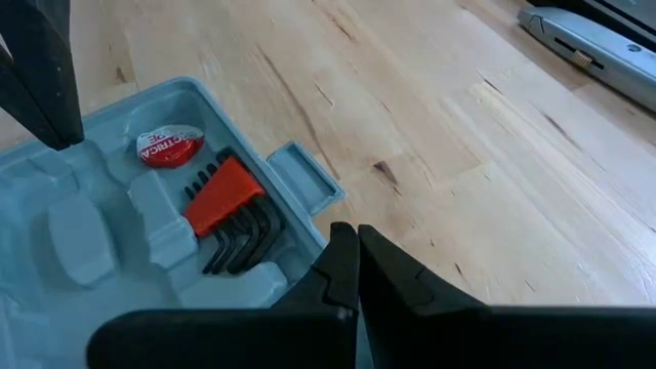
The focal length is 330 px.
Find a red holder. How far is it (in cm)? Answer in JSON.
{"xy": [228, 209], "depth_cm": 15.2}
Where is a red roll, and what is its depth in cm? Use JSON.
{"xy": [168, 147], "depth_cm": 17.8}
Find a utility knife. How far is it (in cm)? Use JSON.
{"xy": [584, 41], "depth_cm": 22.4}
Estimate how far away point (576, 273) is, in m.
0.156
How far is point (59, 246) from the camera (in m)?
0.147
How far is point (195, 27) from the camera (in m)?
0.260
